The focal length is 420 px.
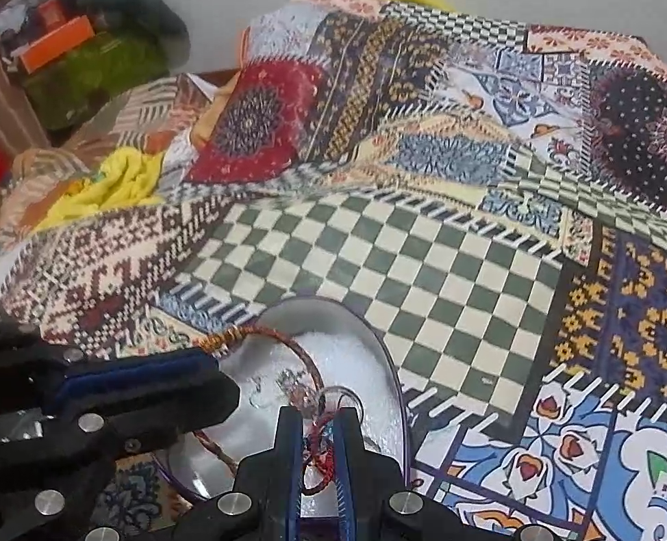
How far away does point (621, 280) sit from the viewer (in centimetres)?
20.3

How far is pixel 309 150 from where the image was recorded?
19.85 inches

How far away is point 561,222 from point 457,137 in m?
0.19

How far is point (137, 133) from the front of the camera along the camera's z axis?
2.954 ft

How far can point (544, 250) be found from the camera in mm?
216

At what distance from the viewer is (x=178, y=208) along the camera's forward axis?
29.3 cm

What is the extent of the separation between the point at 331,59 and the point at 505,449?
52.5cm

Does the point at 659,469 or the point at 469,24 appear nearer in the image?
the point at 659,469

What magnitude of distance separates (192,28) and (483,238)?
5.539 feet

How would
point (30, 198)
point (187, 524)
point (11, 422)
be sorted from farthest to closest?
point (30, 198) > point (11, 422) > point (187, 524)

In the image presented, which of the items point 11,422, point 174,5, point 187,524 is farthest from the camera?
point 174,5

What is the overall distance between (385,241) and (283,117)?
0.36 meters

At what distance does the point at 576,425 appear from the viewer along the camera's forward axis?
0.16 metres

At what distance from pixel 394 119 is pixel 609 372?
374 millimetres

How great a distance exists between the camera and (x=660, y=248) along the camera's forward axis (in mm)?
219

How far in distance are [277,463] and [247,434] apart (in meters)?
0.06

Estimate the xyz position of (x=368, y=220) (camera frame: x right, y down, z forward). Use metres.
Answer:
(0.020, -0.029, 0.242)

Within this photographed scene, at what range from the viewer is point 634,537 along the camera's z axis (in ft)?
0.37

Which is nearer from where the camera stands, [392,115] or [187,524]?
[187,524]

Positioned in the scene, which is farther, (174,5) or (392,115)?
(174,5)

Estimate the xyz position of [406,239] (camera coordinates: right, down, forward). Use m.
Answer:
(0.041, -0.018, 0.234)

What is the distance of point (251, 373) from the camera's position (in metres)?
0.17

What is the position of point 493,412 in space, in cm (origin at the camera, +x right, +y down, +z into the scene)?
(7.1, 6.1, 16.9)
